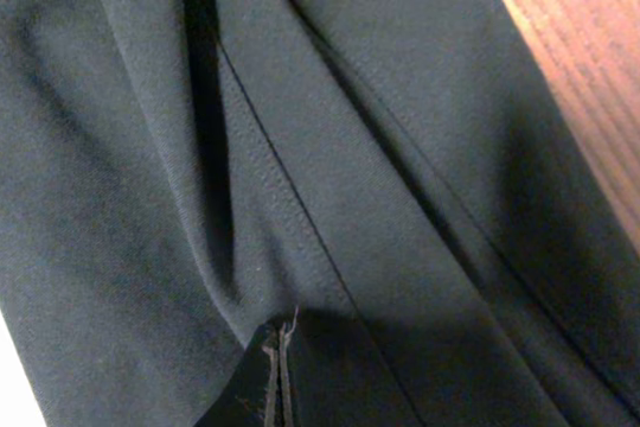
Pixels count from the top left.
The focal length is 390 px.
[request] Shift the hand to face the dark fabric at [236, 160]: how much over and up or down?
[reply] left by 1.2 cm; up by 3.8 cm
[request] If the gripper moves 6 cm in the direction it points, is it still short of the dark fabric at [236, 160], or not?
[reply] no
